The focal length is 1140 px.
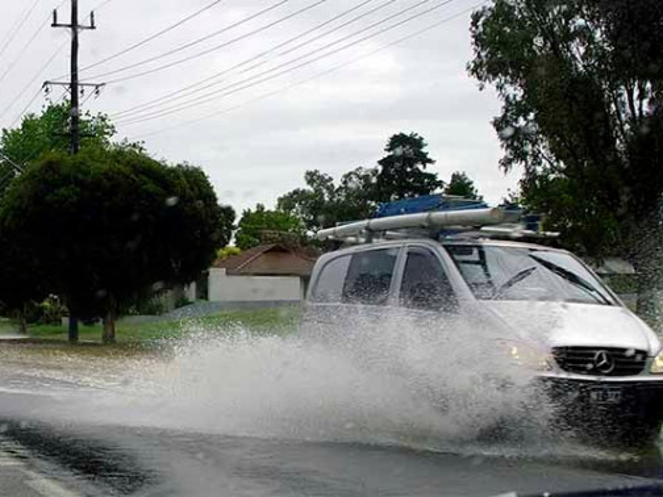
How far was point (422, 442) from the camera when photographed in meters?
9.65

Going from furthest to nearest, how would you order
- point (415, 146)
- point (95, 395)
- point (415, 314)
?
point (415, 146), point (95, 395), point (415, 314)

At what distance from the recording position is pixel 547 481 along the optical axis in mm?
7584

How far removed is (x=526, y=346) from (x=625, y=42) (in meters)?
16.1

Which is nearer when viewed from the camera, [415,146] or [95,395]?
[95,395]

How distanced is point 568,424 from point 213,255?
2342 centimetres

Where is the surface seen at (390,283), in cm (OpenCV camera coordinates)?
(56, 33, 1093)

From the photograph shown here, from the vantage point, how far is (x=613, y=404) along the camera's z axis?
29.3 feet

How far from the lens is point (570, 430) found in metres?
9.12

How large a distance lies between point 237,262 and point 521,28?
4974 centimetres

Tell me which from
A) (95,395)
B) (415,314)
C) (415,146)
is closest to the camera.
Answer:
(415,314)

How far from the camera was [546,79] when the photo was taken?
2540 cm

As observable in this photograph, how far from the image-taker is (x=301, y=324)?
482 inches

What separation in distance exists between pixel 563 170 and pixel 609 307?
19068 mm

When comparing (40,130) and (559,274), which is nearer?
(559,274)

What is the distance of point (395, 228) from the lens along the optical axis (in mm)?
11590

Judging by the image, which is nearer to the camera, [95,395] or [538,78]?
[95,395]

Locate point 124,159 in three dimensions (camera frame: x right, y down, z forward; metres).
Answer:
(-5.72, -2.45, 31.65)

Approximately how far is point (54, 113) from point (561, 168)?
167 feet

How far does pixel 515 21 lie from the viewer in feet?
92.2

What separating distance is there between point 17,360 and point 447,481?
17.6 m

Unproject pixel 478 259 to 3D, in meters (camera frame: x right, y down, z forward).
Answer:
(1.34, 0.10, 10.47)

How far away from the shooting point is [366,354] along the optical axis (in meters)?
10.6
